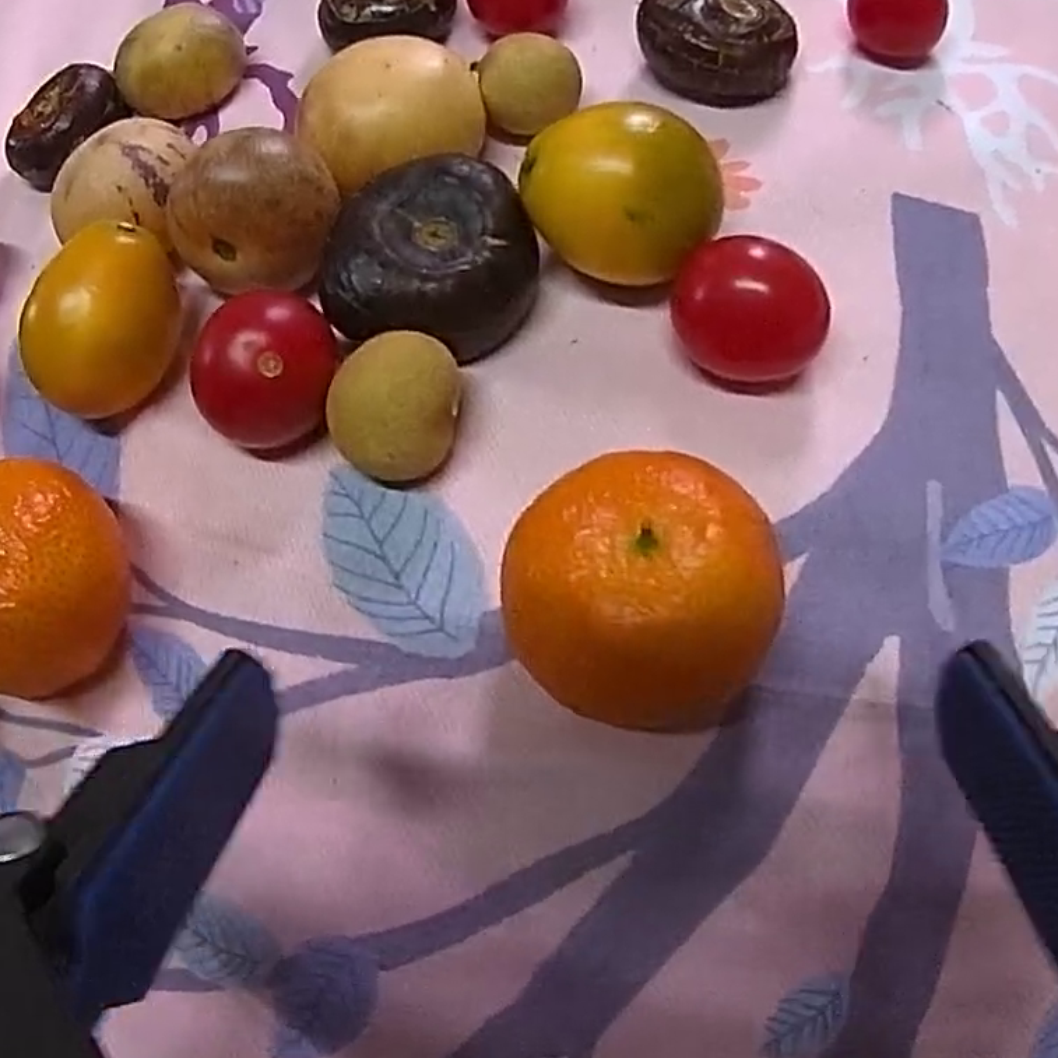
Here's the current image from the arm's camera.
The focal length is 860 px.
### Depth reading at the orange at (639,566)?
123 mm

### Set the gripper width for the orange at (639,566): how wide is it?
44 mm

### Width across the red tomato at (748,308), please.
31 mm

